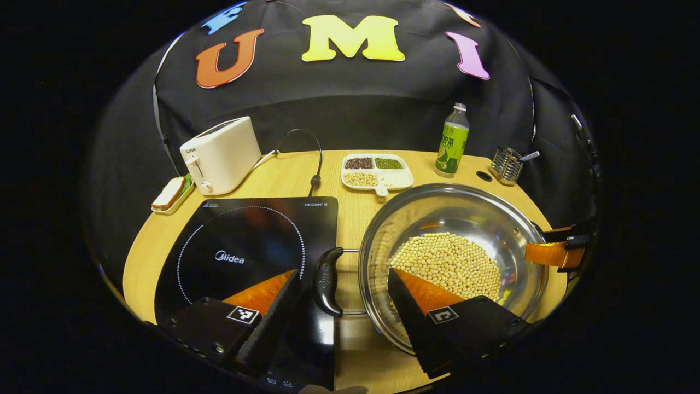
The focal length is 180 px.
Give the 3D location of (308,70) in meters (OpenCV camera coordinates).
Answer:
(-0.122, -0.457, 0.397)

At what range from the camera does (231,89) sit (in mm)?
387

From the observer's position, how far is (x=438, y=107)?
48.7cm

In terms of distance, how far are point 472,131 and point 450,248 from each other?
0.622 m

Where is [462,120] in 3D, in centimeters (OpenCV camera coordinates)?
(25.3, -19.7, 28.5)

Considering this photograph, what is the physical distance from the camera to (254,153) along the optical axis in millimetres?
443

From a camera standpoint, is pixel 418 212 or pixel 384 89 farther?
pixel 384 89

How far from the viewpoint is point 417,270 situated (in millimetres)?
187

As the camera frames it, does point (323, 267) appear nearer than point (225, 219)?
Yes

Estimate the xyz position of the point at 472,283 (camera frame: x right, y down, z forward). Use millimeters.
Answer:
(162, 123, 158)

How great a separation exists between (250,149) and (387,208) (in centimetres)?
41.8

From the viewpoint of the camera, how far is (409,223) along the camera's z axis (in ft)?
0.743

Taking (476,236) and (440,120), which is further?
(440,120)

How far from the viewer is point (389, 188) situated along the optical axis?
1.089 feet

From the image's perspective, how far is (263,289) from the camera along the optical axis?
0.100 m

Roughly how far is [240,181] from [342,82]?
1.455 feet

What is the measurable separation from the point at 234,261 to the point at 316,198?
155 millimetres

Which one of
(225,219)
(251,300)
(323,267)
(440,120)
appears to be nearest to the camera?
(251,300)

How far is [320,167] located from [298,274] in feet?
1.092

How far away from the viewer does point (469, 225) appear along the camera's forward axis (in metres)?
0.226

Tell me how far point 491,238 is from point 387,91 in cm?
54.2

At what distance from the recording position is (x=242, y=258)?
0.541 feet

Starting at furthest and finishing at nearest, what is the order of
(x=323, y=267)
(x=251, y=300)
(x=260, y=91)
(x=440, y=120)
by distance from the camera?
(x=440, y=120) > (x=260, y=91) > (x=323, y=267) > (x=251, y=300)
